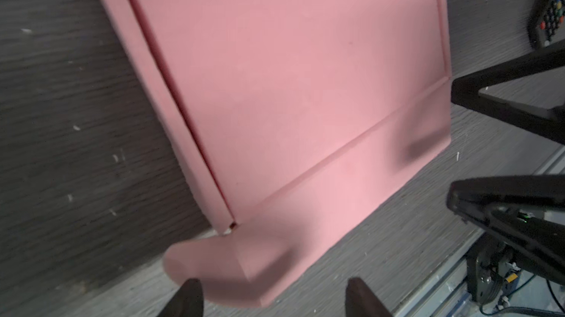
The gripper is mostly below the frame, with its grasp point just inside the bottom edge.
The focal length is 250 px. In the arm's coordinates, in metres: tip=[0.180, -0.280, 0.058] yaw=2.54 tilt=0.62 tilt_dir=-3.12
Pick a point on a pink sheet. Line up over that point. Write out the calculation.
Pink sheet: at (283, 35)
Spot straight below the gripper: (260, 284)
Gap right in the image ≈ 0.009 m
Gap up in the image ≈ 0.088 m
Image right, in the arm's axes = (cos(yaw), sin(yaw)) = (cos(2.54), sin(2.54)) = (-0.824, 0.566)
Image up, in the arm's axes = (-sin(yaw), cos(yaw)) = (-0.566, -0.824)
Move = gap right × image right + gap up × image up = 0.009 × (-0.824, 0.566) + 0.088 × (-0.566, -0.824) = (-0.057, -0.067) m
Goal = tip + move = (0.180, -0.280) + (-0.057, -0.067) = (0.123, -0.347) m
Distance to move = √((-0.057)² + (-0.067)²) = 0.088 m
Already lined up (within 0.02 m)? 0.088 ≥ 0.02, so no
